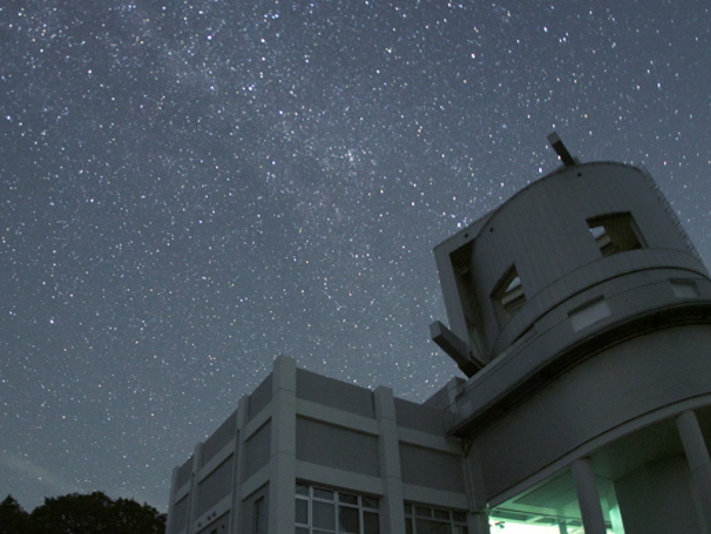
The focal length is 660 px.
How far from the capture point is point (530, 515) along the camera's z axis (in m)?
31.7

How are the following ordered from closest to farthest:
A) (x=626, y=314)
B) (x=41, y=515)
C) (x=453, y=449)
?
(x=626, y=314), (x=453, y=449), (x=41, y=515)

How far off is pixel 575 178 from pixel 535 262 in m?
4.70

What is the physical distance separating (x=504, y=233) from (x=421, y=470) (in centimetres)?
1213

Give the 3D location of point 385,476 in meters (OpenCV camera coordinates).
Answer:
(1.12, 8.80, 27.99)

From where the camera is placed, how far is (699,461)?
77.5ft

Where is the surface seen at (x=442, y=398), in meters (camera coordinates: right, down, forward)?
(4.18, 6.70, 34.29)

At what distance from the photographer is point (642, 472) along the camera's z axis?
94.2 feet

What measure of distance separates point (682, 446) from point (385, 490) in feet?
36.7

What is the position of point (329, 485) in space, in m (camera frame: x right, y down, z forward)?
(-1.16, 8.75, 26.47)

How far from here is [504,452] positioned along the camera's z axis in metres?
29.9

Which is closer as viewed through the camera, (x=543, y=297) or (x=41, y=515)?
(x=543, y=297)

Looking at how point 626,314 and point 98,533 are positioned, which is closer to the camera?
point 626,314

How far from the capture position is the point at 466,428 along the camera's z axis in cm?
3116

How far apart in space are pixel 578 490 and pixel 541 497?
4157 mm

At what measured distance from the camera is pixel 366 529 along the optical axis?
2698 cm

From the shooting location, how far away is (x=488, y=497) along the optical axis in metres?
30.2

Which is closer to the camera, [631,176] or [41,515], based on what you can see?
[631,176]

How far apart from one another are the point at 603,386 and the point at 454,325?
10.4 metres

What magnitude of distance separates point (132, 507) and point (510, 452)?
33650 mm

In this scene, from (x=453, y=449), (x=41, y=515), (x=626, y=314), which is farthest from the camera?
(x=41, y=515)

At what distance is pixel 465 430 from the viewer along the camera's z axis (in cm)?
3125

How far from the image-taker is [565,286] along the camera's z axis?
1134 inches
